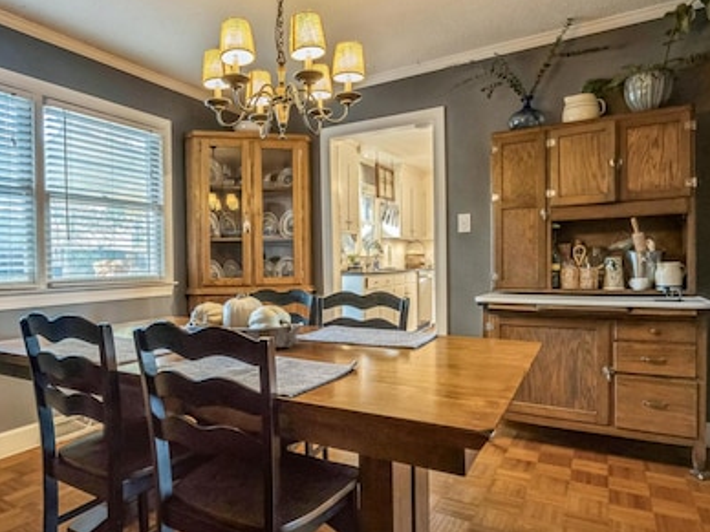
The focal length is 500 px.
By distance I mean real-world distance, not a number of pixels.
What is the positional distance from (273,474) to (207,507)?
0.81 feet

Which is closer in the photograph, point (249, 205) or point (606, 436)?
point (606, 436)

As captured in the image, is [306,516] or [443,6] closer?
[306,516]

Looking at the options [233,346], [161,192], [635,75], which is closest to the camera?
[233,346]

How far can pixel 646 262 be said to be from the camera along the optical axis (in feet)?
9.85

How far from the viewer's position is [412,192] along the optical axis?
6.99 meters

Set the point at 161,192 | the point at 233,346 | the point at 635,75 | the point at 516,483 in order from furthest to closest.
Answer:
1. the point at 161,192
2. the point at 635,75
3. the point at 516,483
4. the point at 233,346

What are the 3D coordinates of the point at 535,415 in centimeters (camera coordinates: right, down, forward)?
(97, 83, 290)

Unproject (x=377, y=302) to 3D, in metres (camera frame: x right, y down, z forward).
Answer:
(0.08, 0.16, 2.23)

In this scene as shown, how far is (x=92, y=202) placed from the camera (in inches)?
118

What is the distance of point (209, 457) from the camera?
151 cm

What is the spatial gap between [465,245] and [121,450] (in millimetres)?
2694

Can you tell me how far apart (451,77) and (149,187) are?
2.24 m

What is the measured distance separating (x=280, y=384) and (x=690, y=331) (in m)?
2.25

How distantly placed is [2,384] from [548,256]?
10.3 ft

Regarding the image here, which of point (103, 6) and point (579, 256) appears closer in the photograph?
point (103, 6)

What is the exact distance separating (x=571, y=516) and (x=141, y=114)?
11.1 ft

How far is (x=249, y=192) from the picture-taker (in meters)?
3.73

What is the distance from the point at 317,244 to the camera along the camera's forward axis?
405 centimetres

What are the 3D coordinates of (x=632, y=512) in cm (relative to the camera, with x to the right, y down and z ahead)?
(112, 102, 220)

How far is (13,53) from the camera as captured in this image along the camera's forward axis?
257cm

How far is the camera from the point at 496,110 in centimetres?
345

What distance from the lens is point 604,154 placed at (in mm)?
2931
